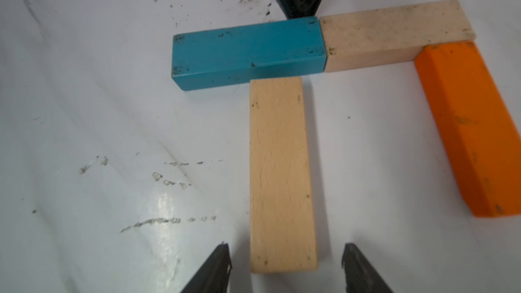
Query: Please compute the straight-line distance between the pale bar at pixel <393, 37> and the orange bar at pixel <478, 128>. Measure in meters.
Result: 0.064 m
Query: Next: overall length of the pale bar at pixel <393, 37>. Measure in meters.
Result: 0.089 m
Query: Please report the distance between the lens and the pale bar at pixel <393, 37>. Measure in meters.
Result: 0.123 m
